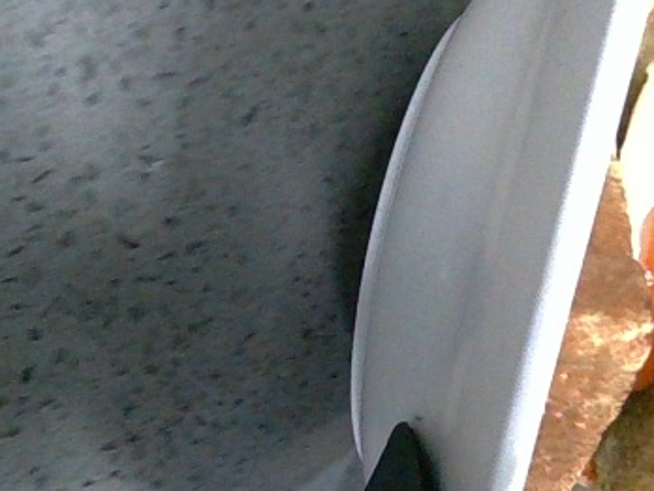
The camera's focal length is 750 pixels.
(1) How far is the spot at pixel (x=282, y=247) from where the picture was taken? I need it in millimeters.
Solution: 129 millimeters
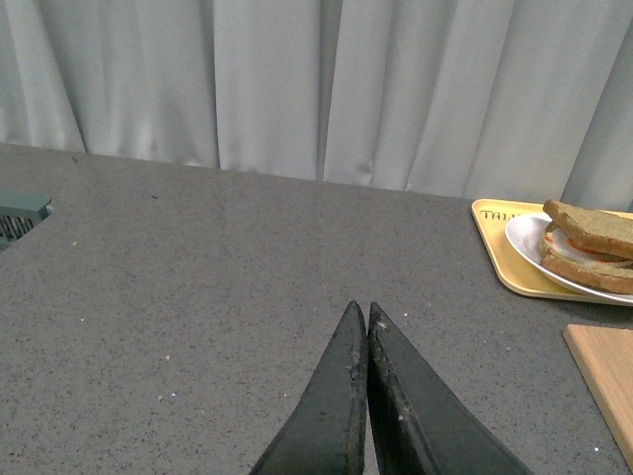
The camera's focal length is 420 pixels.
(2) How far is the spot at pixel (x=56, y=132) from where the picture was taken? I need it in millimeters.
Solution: 737 millimeters
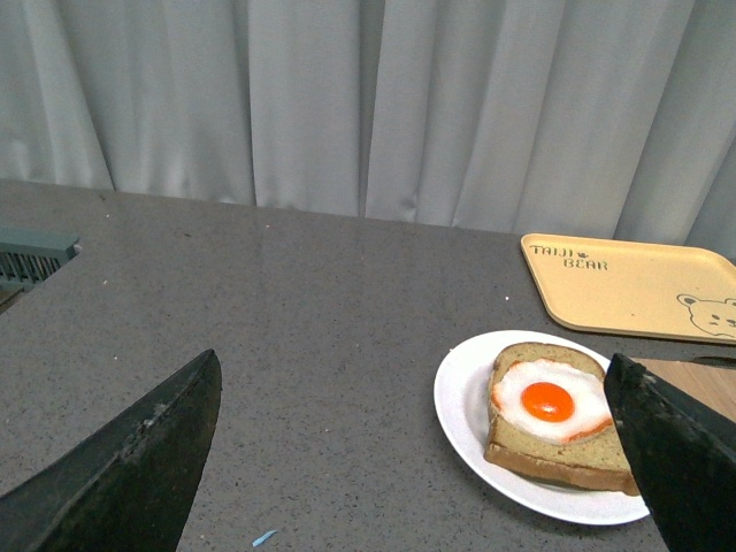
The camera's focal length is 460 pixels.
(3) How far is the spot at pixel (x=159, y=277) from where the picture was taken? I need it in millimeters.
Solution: 572 millimeters
